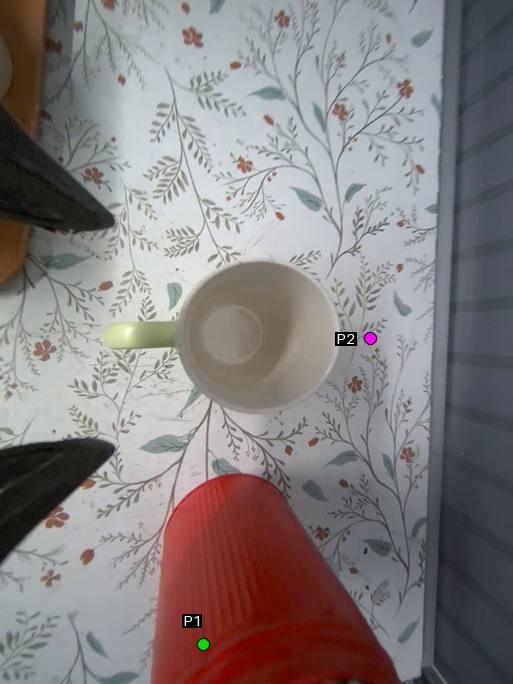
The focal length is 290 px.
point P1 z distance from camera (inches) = 5.0
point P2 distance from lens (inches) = 11.0
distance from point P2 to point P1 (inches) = 9.4
